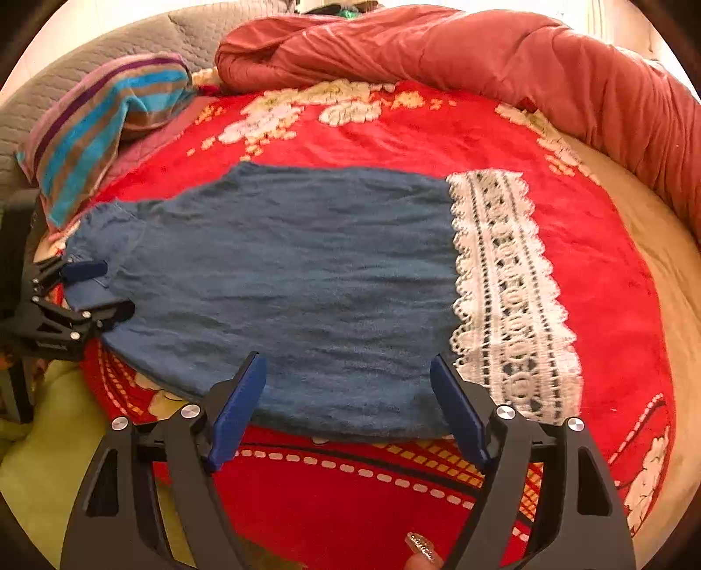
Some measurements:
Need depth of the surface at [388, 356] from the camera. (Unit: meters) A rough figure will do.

The surface at [388, 356] sits about 0.13 meters away.

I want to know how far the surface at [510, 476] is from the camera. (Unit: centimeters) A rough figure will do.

Roughly 5 centimeters from the viewpoint.

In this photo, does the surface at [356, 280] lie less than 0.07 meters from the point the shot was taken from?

No

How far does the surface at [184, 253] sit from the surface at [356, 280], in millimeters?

Just about 155 millimeters.

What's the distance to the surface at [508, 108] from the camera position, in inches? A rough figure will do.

14 inches.

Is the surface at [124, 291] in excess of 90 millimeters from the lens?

Yes

